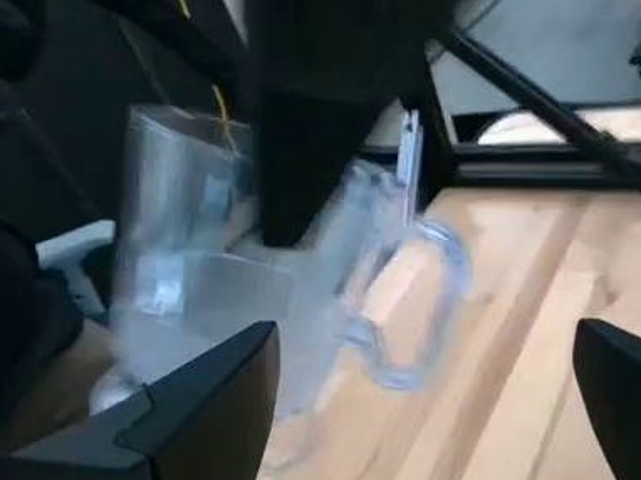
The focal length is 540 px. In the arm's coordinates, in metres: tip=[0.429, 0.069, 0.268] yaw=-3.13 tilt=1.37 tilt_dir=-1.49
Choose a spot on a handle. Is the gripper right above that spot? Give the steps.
Handle: pixel (418, 307)
Where the gripper would land: below the image
Error right in the image ≈ -0.048 m
Error up in the image ≈ 0.324 m
Image right, in the arm's axes = (cos(yaw), sin(yaw)) = (cos(-3.13), sin(-3.13)) = (-1.000, -0.012)
Image up, in the arm's axes = (-sin(yaw), cos(yaw)) = (0.012, -1.000)
Move = error right * image right + error up * image up = -0.048 * (-1.000, -0.012) + 0.324 * (0.012, -1.000) = (0.052, -0.323) m
Goal = tip + move = (0.429, 0.069) + (0.052, -0.323) = (0.481, -0.254) m
Distance to move = sqrt(0.052^2 + (-0.323)^2) = 0.327 m
Lined up (within 0.02 m)? 0.327 >= 0.02, so no
